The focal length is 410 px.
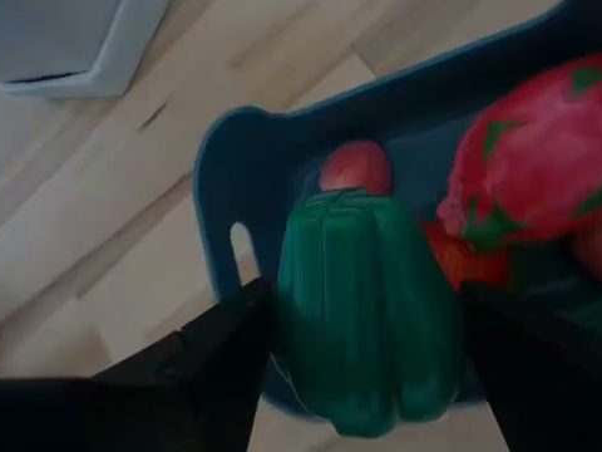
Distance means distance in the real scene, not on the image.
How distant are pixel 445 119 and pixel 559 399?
0.124 m

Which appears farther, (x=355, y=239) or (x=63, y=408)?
(x=355, y=239)

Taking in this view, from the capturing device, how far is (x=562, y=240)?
145mm

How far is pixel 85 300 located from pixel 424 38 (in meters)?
0.227

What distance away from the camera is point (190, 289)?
0.215m

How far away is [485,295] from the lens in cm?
9.1

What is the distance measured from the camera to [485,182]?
0.119 m

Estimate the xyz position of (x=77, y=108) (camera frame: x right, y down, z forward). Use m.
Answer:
(-0.128, -0.067, 0.241)

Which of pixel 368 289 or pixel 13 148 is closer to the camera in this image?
pixel 368 289

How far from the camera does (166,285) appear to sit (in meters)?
0.221

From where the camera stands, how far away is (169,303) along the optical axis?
22.0 centimetres

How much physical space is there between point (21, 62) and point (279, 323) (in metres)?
0.185

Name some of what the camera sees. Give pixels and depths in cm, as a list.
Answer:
- teal container (220,163): 14.5 cm
- pink-red dragon fruit (553,145): 10.8 cm
- green toy pepper (363,270): 8.4 cm

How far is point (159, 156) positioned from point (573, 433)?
21.0 cm

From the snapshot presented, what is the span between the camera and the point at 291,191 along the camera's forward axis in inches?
7.07

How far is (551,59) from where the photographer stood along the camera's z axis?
0.426ft

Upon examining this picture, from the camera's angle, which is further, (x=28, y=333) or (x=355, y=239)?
(x=28, y=333)

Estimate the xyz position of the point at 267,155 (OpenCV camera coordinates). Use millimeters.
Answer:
(-13, -27, 159)
